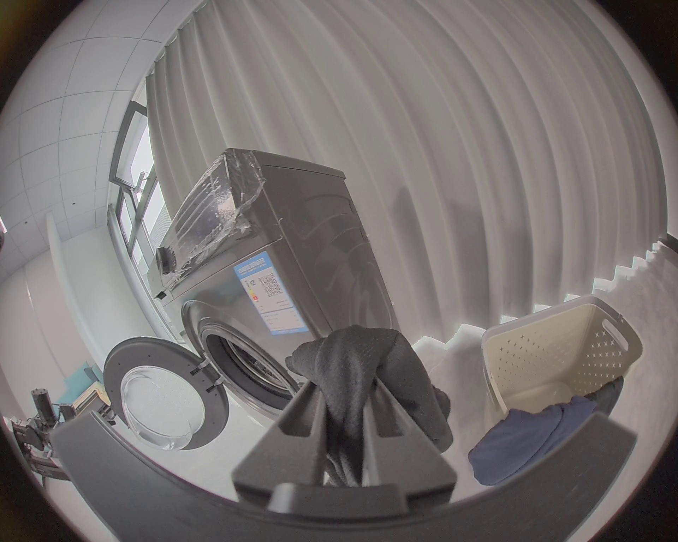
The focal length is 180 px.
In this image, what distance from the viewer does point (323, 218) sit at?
0.316 m

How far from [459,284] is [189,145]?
5.263 feet

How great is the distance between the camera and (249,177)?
0.180 metres

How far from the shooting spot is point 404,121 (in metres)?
0.529

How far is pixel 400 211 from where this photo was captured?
64.3 centimetres

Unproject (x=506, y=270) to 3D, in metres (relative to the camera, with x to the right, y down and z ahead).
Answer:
(0.683, 0.002, 0.586)

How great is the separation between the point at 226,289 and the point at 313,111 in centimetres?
69.8

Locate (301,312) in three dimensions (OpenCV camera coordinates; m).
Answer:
(-0.044, 0.050, 0.211)

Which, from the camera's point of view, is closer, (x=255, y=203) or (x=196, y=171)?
(x=255, y=203)

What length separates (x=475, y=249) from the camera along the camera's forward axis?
599 mm

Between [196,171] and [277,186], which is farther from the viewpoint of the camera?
[196,171]

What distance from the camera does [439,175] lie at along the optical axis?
580 mm

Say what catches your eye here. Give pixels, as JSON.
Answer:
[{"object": "black cloth", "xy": [354, 367]}]

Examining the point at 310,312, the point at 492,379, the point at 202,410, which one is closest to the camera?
the point at 310,312

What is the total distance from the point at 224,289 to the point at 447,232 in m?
0.759

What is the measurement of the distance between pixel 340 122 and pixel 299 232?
2.073ft

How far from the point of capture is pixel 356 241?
0.444m

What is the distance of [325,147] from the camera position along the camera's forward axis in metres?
0.586
